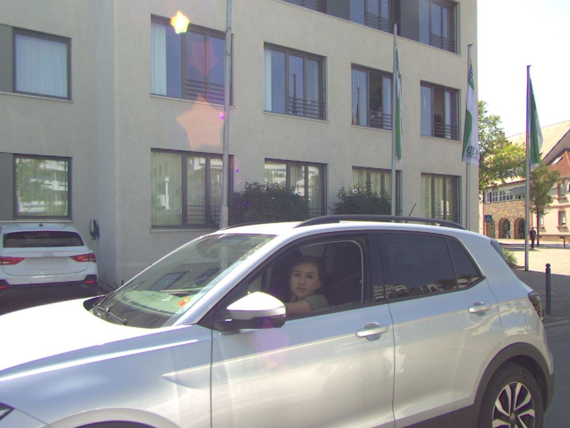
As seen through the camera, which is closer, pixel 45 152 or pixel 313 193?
pixel 45 152

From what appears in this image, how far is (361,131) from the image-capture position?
15.2 m

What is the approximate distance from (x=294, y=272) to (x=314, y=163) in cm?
1135

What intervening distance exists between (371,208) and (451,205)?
273 inches

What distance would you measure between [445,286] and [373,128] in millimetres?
13297

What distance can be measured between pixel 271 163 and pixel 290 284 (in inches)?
405

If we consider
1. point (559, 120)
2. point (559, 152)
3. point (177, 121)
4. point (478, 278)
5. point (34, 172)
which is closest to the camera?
point (478, 278)

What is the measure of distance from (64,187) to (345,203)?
7.97 metres

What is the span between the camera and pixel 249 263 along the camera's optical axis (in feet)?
7.31

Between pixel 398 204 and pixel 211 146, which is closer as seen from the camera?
pixel 211 146

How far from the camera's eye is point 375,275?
8.91 ft

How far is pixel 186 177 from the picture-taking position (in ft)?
39.6

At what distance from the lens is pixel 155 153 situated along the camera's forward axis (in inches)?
457

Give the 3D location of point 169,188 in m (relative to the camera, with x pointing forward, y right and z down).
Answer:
(11.80, -3.11, -0.65)

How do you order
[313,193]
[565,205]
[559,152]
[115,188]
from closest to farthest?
[115,188]
[313,193]
[565,205]
[559,152]

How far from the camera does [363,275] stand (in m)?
2.78

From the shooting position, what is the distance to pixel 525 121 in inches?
653

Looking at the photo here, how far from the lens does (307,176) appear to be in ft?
47.4

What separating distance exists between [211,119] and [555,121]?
65.5 metres

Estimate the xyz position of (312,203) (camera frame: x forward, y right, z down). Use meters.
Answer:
(14.72, 0.89, -0.33)

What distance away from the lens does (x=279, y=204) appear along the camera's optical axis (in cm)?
1090

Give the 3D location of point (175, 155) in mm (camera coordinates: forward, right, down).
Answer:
(11889, -2940, -1515)

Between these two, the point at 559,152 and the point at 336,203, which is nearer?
the point at 336,203
